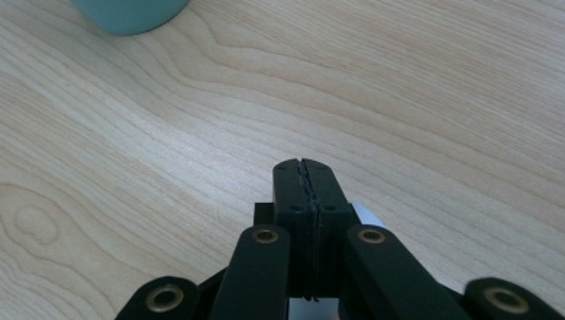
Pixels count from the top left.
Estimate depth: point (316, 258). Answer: 7.9 cm
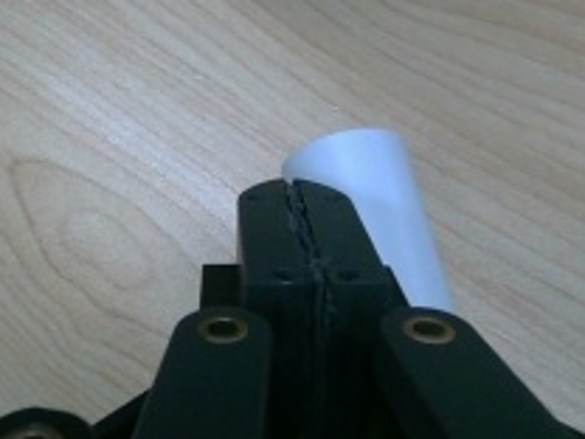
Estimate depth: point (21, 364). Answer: 12.4 cm
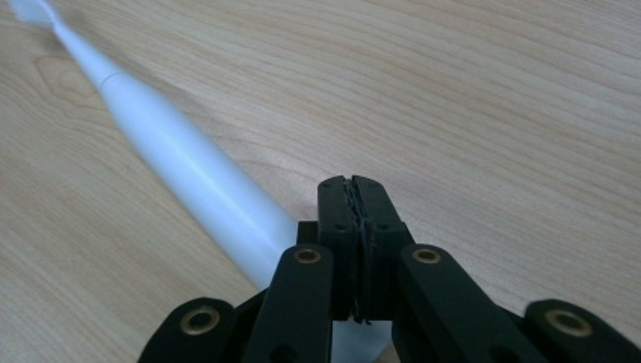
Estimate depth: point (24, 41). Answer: 17.6 cm
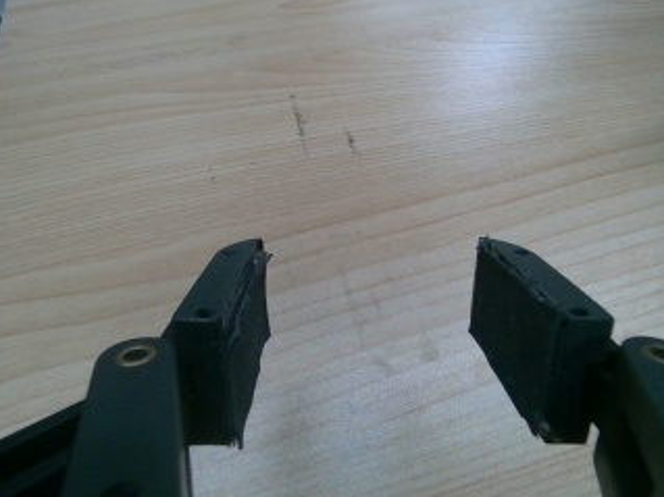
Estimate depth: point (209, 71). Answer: 23.2 cm
